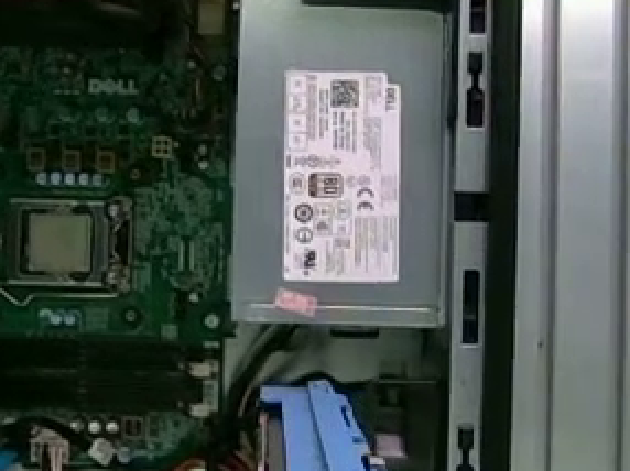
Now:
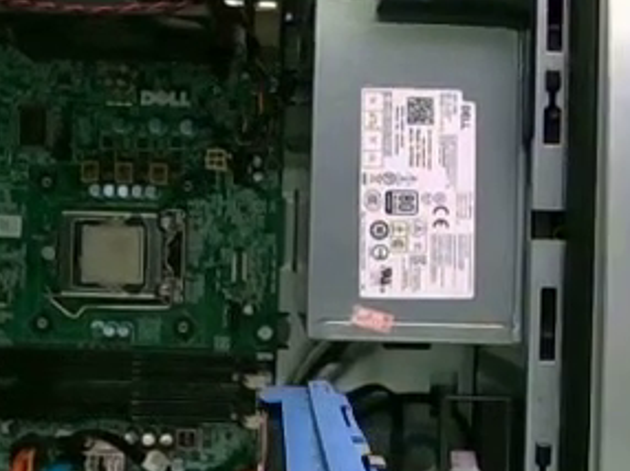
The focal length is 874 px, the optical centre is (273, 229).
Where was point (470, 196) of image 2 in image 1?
[394, 179]
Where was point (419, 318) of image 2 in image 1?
[343, 301]
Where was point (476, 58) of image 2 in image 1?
[401, 41]
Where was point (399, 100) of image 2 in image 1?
[323, 83]
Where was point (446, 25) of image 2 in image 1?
[370, 7]
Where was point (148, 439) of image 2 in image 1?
[94, 426]
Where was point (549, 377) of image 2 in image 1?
[472, 360]
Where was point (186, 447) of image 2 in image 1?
[132, 436]
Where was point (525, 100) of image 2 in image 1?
[448, 82]
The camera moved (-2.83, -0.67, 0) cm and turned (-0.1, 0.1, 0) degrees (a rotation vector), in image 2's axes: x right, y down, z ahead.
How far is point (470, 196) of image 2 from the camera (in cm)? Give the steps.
Same point in image 1: (394, 179)
Lens distortion: small
With the camera's turn undone = (394, 179) rotated by (0.1, -0.1, 0) degrees = (392, 177)
Disparity in x = 392 − 470 = -78 px
Pixels from centre = 392 − 273 = 119 px
Depth = (focal length × move right − pixels from centre × move ahead) ÷ disparity = (874 × (-2.83) − 119 × 0) ÷ (-78) = (-2473.42 − 0) ÷ (-78) = -2473.42 ÷ (-78) = 31.7 cm
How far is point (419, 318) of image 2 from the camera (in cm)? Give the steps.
Same point in image 1: (343, 301)
Lens distortion: small
With the camera's turn undone = (343, 301) rotated by (0.1, -0.1, 0) degrees = (341, 299)
Disparity in x = 341 − 419 = -78 px
Pixels from centre = 341 − 273 = 68 px
Depth = (focal length × move right − pixels from centre × move ahead) ÷ disparity = (874 × (-2.83) − 68 × 0) ÷ (-78) = (-2473.42 − 0) ÷ (-78) = -2473.42 ÷ (-78) = 31.7 cm
